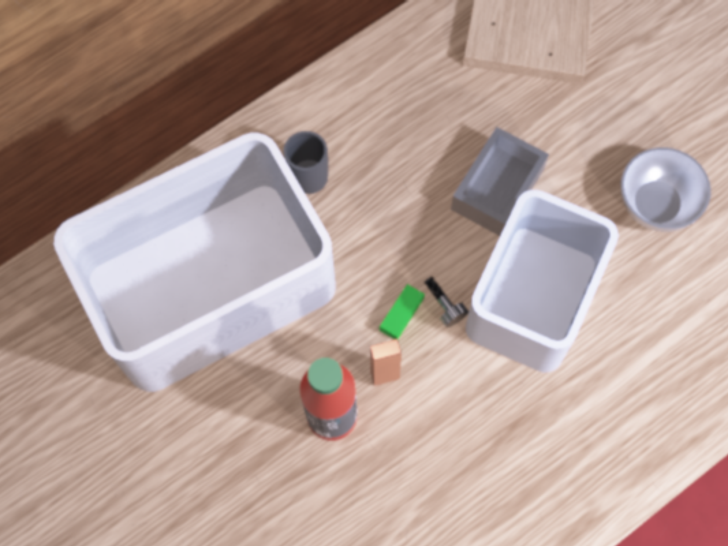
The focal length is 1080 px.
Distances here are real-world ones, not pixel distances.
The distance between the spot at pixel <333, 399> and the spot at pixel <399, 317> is 17.3cm.
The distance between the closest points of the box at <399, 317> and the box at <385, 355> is 2.6cm.
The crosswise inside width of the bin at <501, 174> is 4.9cm.
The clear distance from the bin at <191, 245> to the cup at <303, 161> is 0.9cm.
